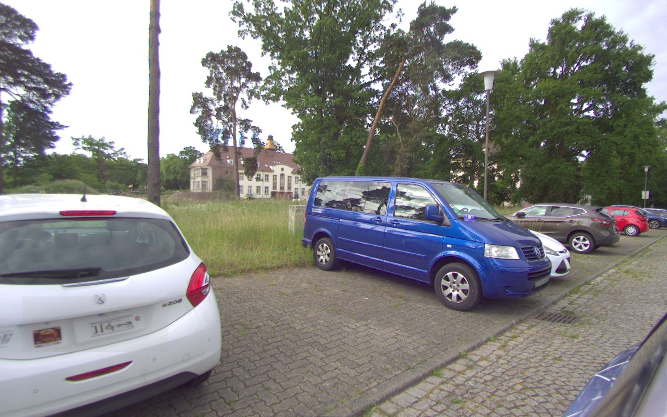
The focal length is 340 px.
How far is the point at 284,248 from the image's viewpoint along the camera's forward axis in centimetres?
822

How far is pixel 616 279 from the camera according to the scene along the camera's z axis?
24.2ft

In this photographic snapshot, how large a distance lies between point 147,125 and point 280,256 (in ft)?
32.1

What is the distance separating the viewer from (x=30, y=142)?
34.2m

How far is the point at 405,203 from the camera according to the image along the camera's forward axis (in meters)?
6.39

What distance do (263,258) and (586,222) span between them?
10.5 m

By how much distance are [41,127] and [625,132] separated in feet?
215

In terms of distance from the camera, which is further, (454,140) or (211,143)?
(211,143)

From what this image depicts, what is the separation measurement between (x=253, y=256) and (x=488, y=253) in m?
4.48

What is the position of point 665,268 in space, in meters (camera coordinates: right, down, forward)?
(8.33, 1.53, 8.54)

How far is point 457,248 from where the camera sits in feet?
16.6

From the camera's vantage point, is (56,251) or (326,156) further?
(326,156)

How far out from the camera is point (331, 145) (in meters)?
37.1

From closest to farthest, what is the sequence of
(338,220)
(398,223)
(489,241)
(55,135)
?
(489,241), (398,223), (338,220), (55,135)

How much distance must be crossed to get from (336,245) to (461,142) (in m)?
35.2

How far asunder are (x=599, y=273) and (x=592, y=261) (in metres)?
1.72

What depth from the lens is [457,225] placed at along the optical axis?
16.8ft

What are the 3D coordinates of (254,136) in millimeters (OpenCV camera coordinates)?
(-10585, -9299, 49103)

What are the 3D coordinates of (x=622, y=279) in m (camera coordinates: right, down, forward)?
(6.32, 1.55, 7.43)

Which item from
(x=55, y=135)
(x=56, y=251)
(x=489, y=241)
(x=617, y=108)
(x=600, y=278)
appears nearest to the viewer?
(x=56, y=251)

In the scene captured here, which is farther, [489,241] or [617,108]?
[617,108]

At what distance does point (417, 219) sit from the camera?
6.36 m

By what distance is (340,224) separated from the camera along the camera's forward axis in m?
6.89
